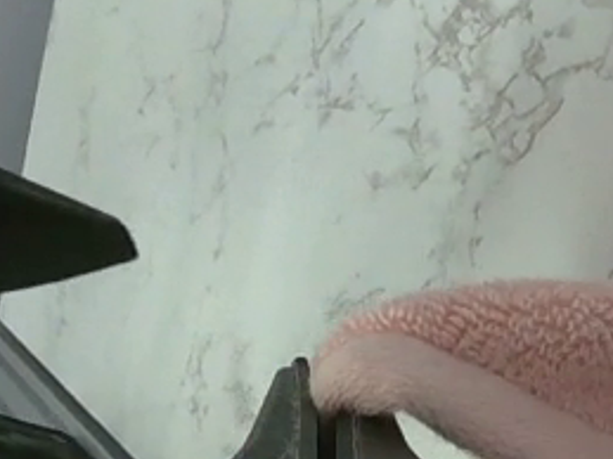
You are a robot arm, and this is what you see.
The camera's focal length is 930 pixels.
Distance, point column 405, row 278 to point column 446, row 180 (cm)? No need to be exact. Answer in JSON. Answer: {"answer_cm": 4}
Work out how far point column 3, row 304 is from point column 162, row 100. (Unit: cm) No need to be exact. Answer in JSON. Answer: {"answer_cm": 26}
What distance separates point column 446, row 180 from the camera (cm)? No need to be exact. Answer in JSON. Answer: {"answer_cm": 37}
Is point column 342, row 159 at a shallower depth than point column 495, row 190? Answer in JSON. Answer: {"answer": false}
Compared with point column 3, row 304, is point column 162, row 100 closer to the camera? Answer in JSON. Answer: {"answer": true}
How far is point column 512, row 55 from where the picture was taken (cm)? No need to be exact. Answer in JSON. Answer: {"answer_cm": 35}
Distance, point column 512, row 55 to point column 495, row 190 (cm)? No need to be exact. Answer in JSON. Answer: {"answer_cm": 5}
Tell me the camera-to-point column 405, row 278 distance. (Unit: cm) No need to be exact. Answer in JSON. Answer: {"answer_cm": 38}
